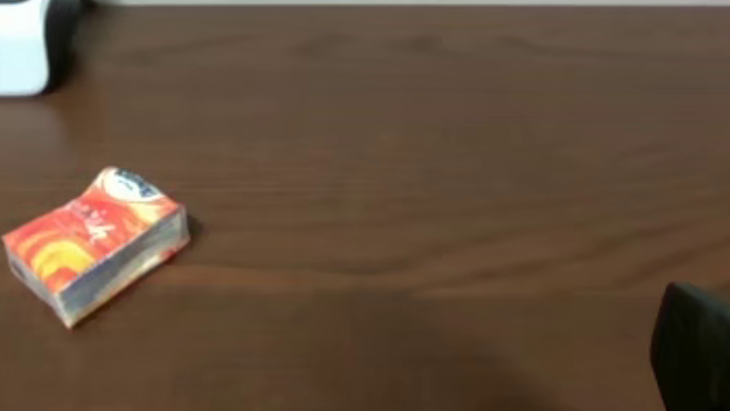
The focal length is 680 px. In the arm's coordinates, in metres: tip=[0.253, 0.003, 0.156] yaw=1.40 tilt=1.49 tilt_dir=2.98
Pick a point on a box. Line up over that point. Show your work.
Box: at (94, 243)
Going straight down, the gripper lands: below the picture
Offset right in the picture ≈ -0.099 m
Offset up in the picture ≈ 0.167 m
Picture right, in the arm's axes = (cos(yaw), sin(yaw)) = (cos(1.40), sin(1.40)) = (0.170, 0.985)
Picture up, in the arm's axes = (-sin(yaw), cos(yaw)) = (-0.985, 0.170)
Move = offset right · picture right + offset up · picture up = -0.099 · (0.170, 0.985) + 0.167 · (-0.985, 0.170) = (-0.181, -0.069) m
Target = tip + move = (0.253, 0.003) + (-0.181, -0.069) = (0.072, -0.066) m
Distance to move = √((-0.181)² + (-0.069)²) = 0.194 m
Lined up already (within 0.02 m)? 0.194 ≥ 0.02, so no
